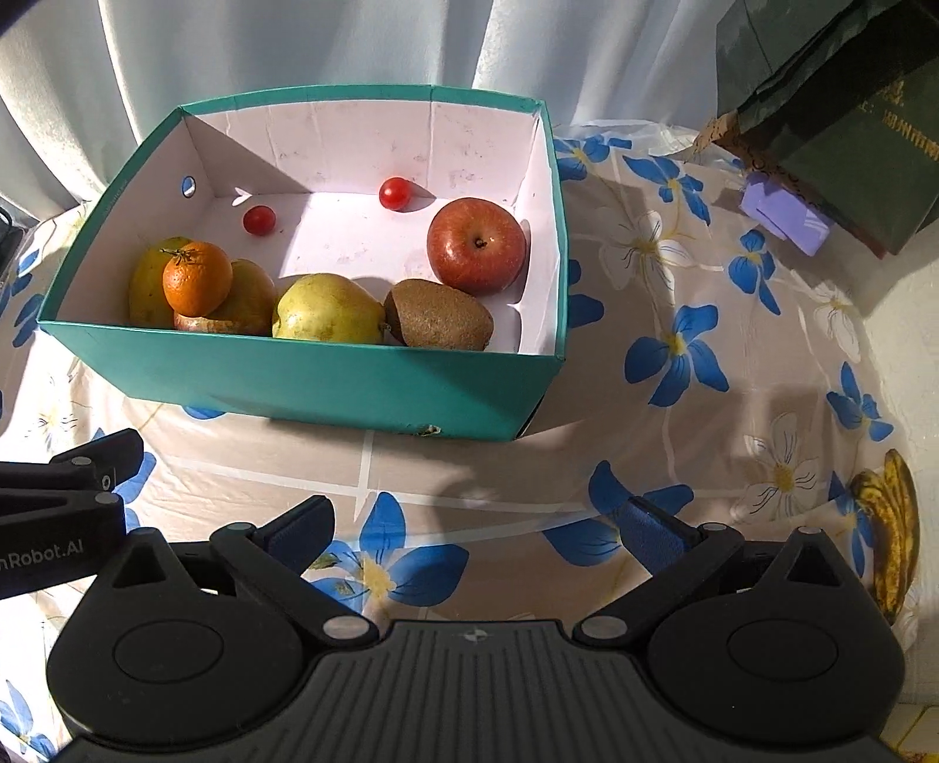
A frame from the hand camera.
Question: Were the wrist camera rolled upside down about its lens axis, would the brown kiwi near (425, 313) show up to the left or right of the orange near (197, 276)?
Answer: left

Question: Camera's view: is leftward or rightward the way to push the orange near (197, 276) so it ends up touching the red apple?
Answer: rightward

